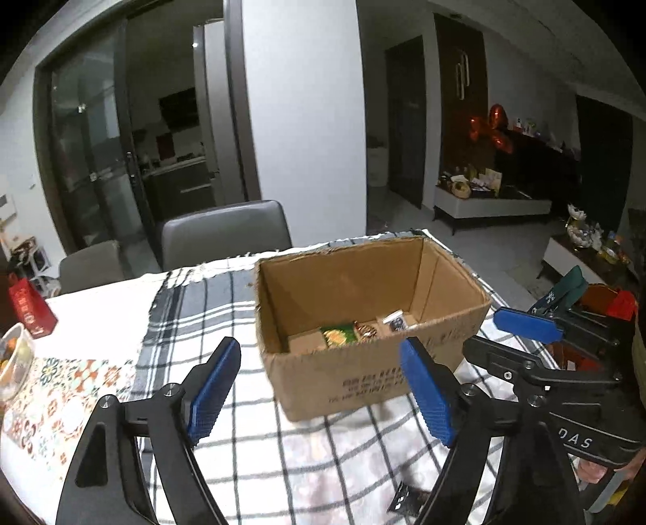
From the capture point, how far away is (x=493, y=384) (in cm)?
27.3

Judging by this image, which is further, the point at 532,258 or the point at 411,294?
the point at 532,258

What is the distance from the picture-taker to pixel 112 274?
56.9cm

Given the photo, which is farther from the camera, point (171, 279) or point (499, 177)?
point (499, 177)

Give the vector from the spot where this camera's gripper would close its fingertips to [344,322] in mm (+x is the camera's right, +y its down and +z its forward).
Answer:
(38, 41, 255)

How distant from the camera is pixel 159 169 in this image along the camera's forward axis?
261.7cm

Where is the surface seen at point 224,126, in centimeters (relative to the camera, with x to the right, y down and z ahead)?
(-52.9, -82.4, 112.6)

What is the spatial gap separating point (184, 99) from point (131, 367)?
11.467ft

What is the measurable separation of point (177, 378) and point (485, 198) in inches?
103.81

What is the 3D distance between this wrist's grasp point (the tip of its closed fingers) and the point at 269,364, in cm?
7.7

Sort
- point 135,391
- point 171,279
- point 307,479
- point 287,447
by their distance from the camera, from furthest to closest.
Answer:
point 171,279
point 135,391
point 287,447
point 307,479

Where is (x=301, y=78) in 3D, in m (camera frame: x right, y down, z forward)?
(-0.093, -0.977, 0.948)

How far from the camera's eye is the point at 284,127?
109.2cm

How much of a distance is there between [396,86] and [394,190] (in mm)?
1491

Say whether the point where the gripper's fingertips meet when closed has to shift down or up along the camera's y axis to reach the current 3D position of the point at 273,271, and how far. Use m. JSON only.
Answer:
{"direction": "up", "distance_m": 0.039}

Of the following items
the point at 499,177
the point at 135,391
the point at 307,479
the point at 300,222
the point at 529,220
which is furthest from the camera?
the point at 529,220

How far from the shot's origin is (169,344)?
0.382 meters

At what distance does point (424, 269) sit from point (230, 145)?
1.285 m

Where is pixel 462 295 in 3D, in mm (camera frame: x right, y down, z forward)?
(171, 25, 263)

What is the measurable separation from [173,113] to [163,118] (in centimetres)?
17.1

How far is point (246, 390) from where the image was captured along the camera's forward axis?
0.313m

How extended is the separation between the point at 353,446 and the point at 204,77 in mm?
1723

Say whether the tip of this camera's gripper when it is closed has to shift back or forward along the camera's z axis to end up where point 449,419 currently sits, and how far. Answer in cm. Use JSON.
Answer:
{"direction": "back", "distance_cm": 6.5}

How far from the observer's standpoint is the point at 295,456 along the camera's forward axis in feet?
0.770

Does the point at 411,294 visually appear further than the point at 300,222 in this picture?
No

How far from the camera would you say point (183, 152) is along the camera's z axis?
2.838 m

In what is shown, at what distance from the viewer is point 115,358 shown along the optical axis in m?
0.346
